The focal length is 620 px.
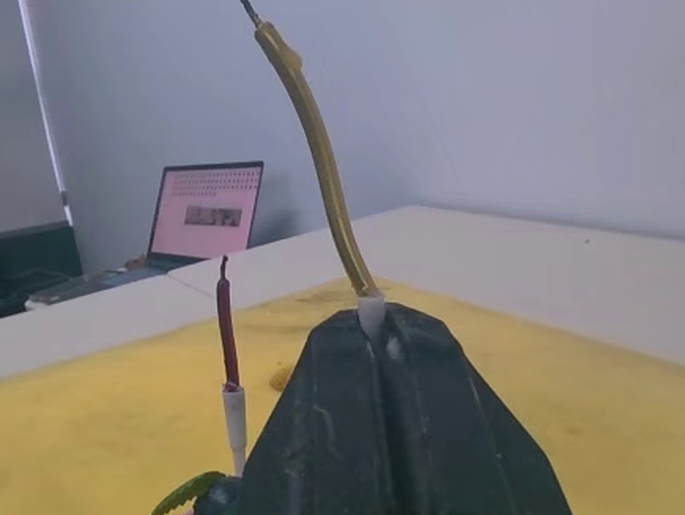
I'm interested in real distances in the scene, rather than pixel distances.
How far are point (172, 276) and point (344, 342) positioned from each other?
0.640m

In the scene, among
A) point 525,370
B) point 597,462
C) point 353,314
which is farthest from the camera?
point 525,370

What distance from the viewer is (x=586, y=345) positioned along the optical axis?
1.280ft

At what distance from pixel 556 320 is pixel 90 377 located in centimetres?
34.0

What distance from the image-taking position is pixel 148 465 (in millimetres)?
299

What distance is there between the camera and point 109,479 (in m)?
0.290

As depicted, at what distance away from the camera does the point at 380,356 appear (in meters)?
0.081

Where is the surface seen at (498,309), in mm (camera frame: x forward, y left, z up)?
(502, -125, -42)

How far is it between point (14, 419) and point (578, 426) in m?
0.320

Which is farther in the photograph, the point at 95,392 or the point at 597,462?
the point at 95,392

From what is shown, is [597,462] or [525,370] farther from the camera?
[525,370]

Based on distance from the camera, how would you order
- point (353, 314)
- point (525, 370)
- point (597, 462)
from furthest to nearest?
point (525, 370)
point (597, 462)
point (353, 314)

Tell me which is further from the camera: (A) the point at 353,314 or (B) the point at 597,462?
(B) the point at 597,462

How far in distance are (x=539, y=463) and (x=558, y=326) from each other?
413 mm

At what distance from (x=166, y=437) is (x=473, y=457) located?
0.293 metres

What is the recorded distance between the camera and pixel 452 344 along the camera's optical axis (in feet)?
0.268

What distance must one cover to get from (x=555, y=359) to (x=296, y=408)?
0.336 m

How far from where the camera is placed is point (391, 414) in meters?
0.071

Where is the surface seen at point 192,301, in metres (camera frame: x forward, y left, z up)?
(0.595, 0.146, -0.043)

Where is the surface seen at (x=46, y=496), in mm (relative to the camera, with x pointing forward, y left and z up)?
(280, 139, -112)

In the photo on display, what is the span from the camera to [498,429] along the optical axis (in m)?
0.069

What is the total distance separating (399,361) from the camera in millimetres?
77

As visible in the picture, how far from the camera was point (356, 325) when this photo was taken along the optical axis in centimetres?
8.6
